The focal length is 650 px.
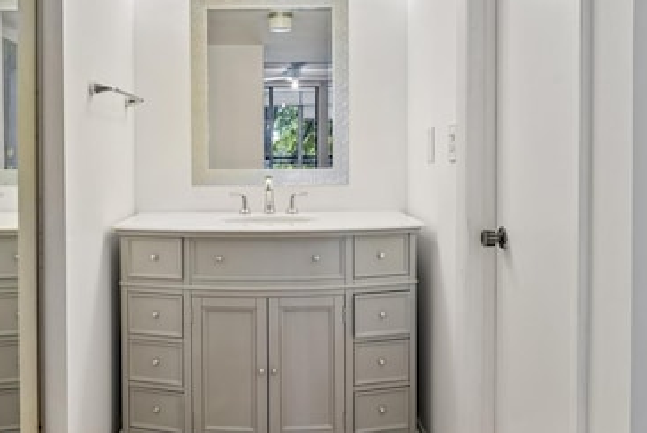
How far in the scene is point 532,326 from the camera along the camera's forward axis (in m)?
1.82

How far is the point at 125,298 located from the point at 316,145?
113 cm

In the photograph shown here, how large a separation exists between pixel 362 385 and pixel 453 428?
1.21 ft

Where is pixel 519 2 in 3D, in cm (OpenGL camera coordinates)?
(55, 61, -184)

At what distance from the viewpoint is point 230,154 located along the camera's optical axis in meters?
3.03

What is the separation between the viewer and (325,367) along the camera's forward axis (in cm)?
253

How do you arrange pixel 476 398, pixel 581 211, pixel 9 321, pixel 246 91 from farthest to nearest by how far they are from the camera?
pixel 246 91 → pixel 476 398 → pixel 9 321 → pixel 581 211

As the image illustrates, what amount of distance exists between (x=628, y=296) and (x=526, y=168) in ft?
2.33

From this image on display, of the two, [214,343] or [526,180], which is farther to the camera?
[214,343]

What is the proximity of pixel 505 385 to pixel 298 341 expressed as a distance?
776mm

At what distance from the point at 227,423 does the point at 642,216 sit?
180 centimetres

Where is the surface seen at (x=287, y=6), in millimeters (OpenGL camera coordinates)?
(-169, 999, -2996)

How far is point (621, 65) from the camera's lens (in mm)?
1157

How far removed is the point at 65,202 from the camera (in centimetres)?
194

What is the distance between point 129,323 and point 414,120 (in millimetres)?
1479

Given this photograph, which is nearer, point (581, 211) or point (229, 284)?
point (581, 211)

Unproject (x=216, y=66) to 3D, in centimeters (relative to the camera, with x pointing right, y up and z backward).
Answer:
(-51, 71, -300)

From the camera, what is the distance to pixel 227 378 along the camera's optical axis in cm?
249

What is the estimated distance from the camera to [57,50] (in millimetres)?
1884

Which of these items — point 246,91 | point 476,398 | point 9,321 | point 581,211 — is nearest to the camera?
point 581,211

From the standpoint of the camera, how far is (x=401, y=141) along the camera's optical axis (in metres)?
3.09

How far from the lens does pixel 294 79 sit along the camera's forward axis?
119 inches
